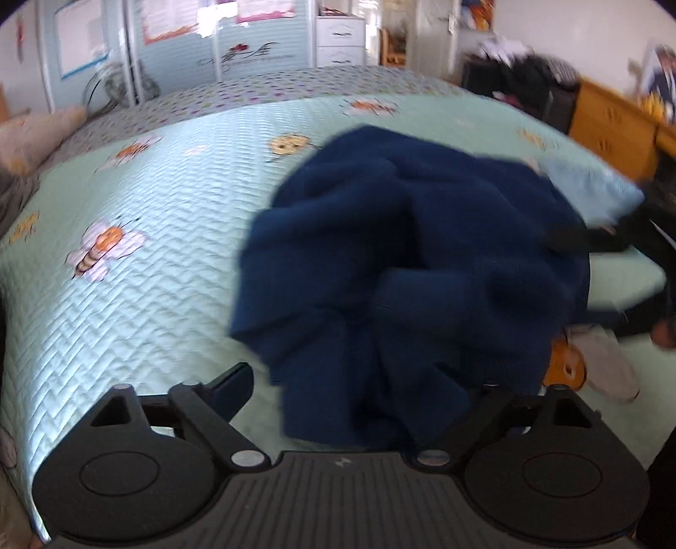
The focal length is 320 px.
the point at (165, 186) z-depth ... 398 mm
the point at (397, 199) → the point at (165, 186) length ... 388 mm
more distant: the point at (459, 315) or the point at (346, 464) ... The point at (459, 315)
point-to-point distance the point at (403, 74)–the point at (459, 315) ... 1365 mm
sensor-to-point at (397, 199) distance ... 167 mm
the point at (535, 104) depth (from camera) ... 1256 mm
